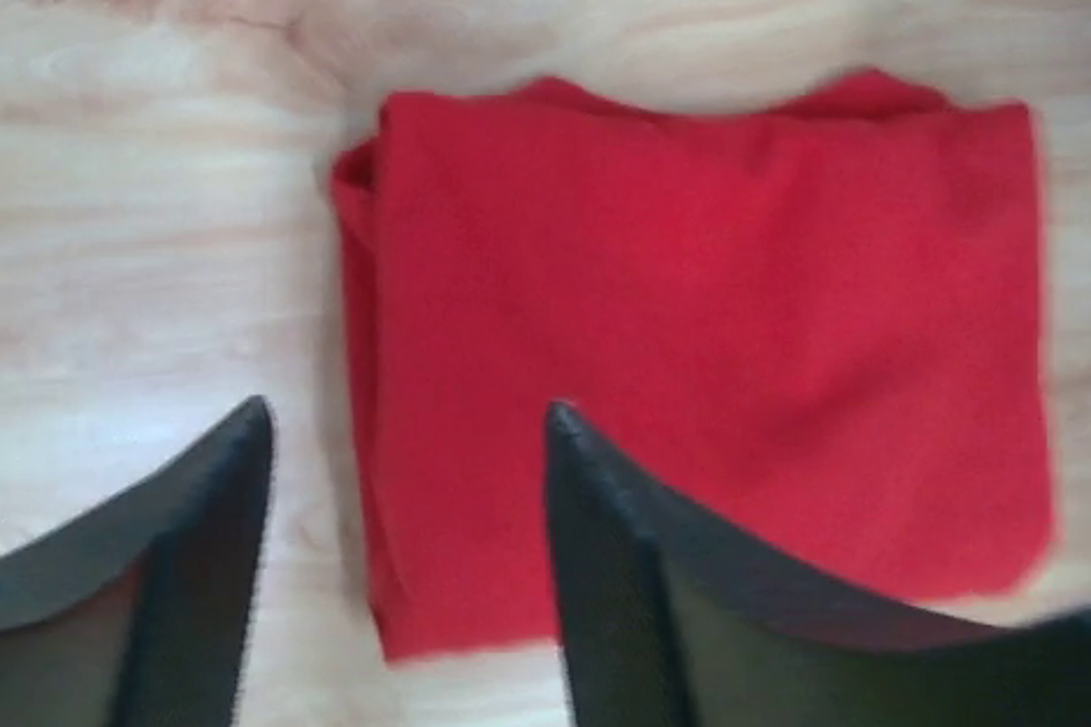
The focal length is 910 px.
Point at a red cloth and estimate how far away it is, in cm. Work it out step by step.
Position in the image: (785, 298)
Edge pixels: (351, 381), (1040, 314)
Size in pixels = √((1040 − 351)² + (381 − 314)²) = 692 px
Physical size ≈ 24.7 cm
Distance = focal length × physical size ÷ size in pixels = 910 × 24.7 ÷ 692 = 32.5 cm
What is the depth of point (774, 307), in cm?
31.8
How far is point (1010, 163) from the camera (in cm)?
31.6
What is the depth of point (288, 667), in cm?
33.4
